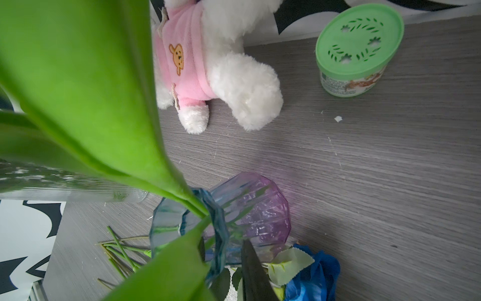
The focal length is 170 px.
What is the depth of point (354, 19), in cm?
16.2
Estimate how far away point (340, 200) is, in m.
0.186
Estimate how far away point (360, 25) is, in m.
0.159
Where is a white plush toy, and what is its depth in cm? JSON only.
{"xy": [204, 68], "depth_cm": 22.5}
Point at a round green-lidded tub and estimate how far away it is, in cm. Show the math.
Position in the image: (359, 39)
Edges: (324, 29), (386, 65)
Span in pixels = sqrt((386 - 324)^2 + (65 - 29)^2) = 72 px
Physical span: about 6.7 cm
Depth = focal length * physical span / span in pixels = 170 * 6.7 / 72 = 15.8 cm
